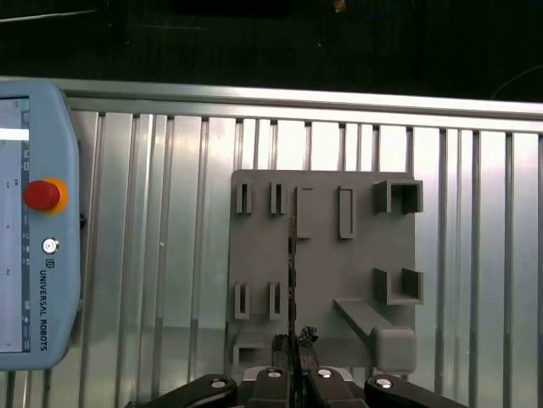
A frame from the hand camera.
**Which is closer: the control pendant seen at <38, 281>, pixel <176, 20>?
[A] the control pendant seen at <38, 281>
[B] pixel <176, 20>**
A

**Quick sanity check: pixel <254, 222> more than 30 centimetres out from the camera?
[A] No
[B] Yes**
B

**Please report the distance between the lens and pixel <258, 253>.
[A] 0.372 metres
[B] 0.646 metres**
A

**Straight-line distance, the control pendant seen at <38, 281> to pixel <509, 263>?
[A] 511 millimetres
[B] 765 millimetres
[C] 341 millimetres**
A

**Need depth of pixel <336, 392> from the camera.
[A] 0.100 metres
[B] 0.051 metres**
A

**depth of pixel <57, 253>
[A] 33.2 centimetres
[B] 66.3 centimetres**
A

